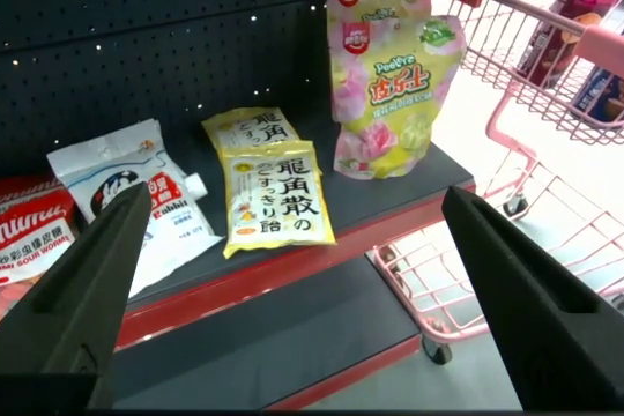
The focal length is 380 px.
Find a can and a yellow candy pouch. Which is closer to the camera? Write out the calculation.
Can: at (616, 93), depth ≈ 40.7 cm
Yellow candy pouch: at (275, 202), depth ≈ 47.6 cm
Depths: 40.7 < 47.6
Answer: can
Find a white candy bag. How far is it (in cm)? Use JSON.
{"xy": [101, 165], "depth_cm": 48.4}
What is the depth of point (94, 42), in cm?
48.2
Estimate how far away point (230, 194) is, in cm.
49.3
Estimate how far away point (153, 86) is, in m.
0.553
